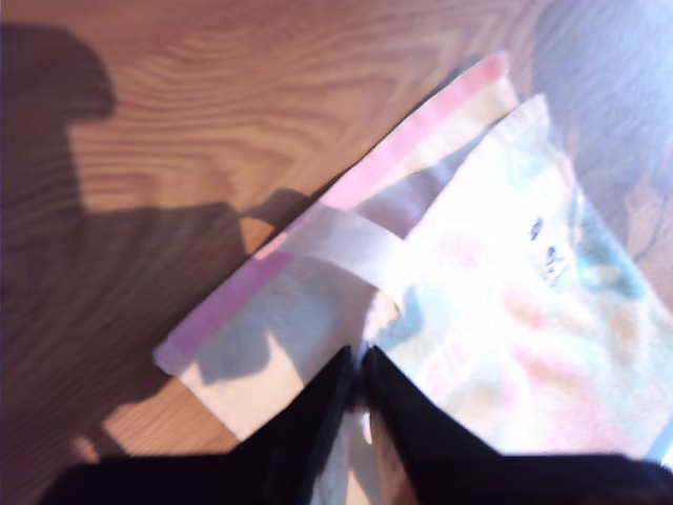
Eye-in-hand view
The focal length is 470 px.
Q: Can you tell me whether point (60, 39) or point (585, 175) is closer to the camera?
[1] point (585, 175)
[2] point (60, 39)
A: 2
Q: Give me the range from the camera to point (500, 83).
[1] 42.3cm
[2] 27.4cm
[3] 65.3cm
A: 2
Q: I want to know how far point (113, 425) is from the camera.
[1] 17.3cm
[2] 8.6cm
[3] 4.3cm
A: 1
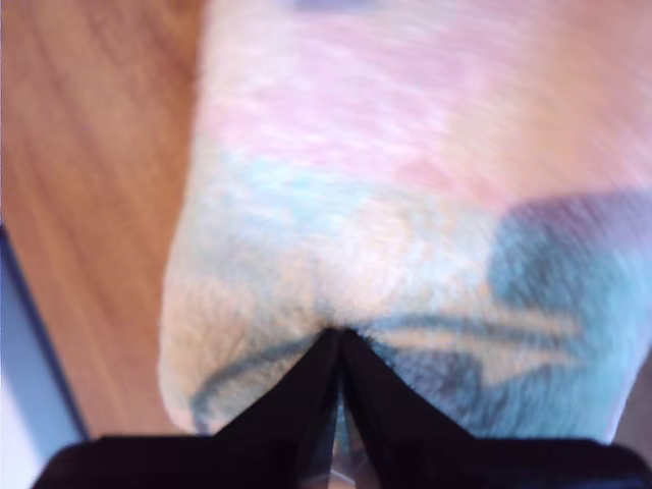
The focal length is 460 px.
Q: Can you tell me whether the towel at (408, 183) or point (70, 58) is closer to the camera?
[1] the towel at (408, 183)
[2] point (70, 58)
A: 1
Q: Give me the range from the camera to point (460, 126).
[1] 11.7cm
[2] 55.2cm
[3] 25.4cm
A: 1
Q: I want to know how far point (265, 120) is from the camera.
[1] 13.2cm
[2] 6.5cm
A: 1
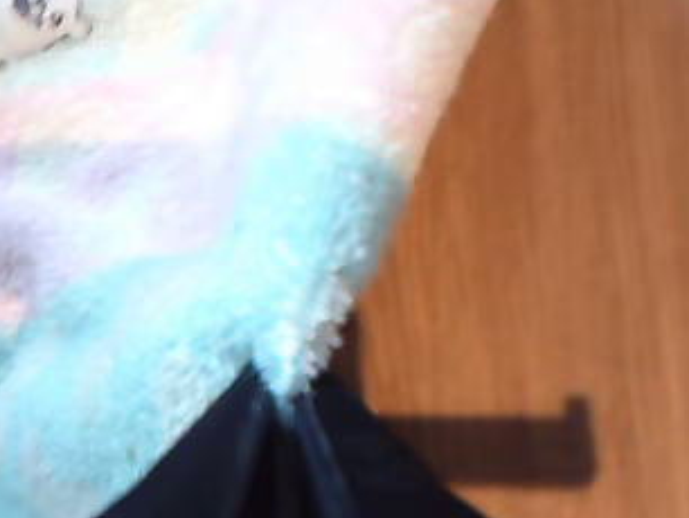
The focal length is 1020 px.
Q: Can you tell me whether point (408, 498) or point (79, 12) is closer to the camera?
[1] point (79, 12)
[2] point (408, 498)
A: 2
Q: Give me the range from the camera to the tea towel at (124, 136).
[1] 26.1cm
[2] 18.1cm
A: 1
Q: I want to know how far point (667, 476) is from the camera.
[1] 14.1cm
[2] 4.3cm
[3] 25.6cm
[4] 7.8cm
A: 3
